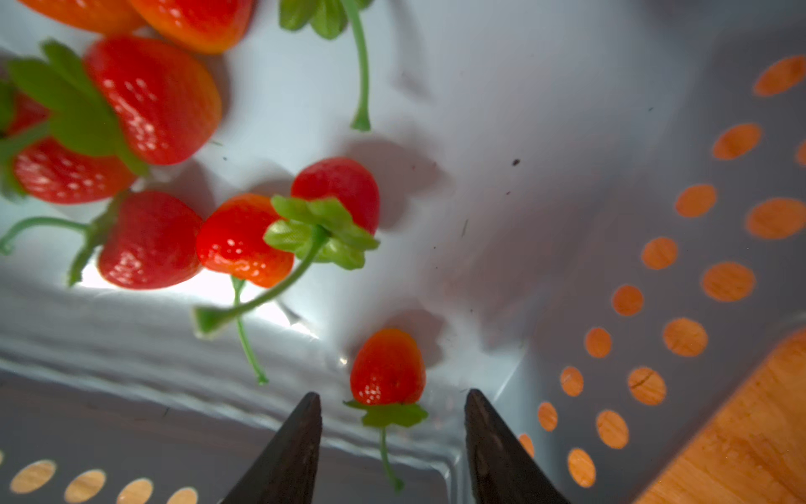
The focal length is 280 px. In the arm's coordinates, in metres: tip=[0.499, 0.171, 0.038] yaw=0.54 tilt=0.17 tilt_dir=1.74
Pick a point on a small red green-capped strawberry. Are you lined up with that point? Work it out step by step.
Small red green-capped strawberry: pixel (387, 375)
Spot straight below the gripper: (397, 408)
Error right in the picture ≈ -0.004 m
Error up in the picture ≈ 0.011 m
Picture right, in the arm's axes = (cos(yaw), sin(yaw)) = (cos(0.54), sin(0.54)) = (0.858, 0.514)
Picture up, in the arm's axes = (-sin(yaw), cos(yaw)) = (-0.514, 0.858)
Move = error right · picture right + error up · picture up = -0.004 · (0.858, 0.514) + 0.011 · (-0.514, 0.858) = (-0.009, 0.007) m
Goal = tip + move = (0.499, 0.171) + (-0.009, 0.007) = (0.490, 0.178) m
Distance to move = √((-0.009)² + 0.007²) = 0.011 m
Lined up (within 0.02 m)? 0.011 < 0.02, so yes
